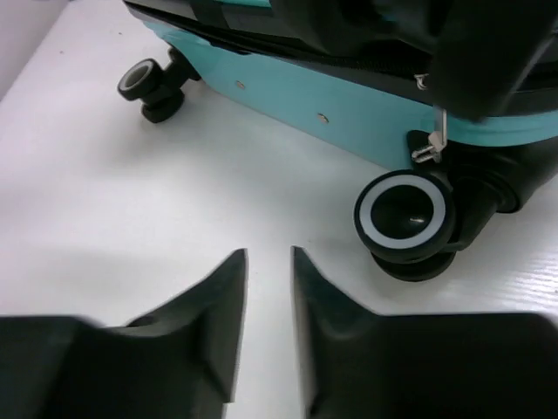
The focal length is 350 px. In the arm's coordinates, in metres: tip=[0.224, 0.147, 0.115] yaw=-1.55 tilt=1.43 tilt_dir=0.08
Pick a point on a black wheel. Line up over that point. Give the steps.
Black wheel: pixel (142, 78)
Where the gripper would land: (323, 308)
Error right in the image ~ -0.146 m
Error up in the image ~ 0.224 m
Image right, in the arm's axes = (cos(yaw), sin(yaw)) = (cos(-1.55), sin(-1.55)) = (0.021, -1.000)
Image up, in the arm's axes = (-sin(yaw), cos(yaw)) = (1.000, 0.021)
Move = error right * image right + error up * image up = -0.146 * (0.021, -1.000) + 0.224 * (1.000, 0.021) = (0.221, 0.151) m
Goal = tip + move = (0.224, 0.147) + (0.221, 0.151) = (0.445, 0.298) m
Length of the move = sqrt(0.221**2 + 0.151**2) = 0.268 m
Already lined up (within 0.02 m)? 0.268 >= 0.02, so no
